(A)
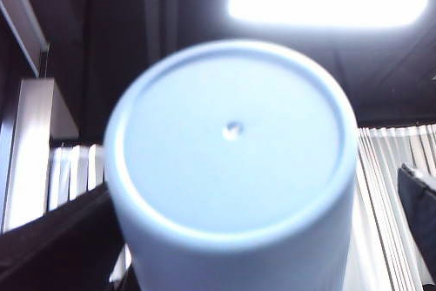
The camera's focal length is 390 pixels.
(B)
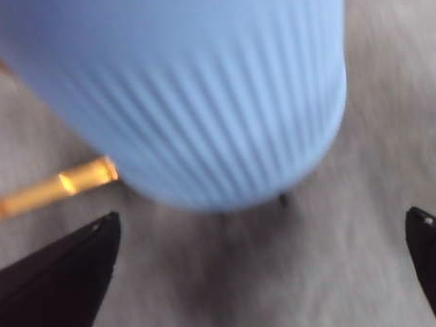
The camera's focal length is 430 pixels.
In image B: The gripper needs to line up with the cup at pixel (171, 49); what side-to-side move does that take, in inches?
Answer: 0.6 inches left.
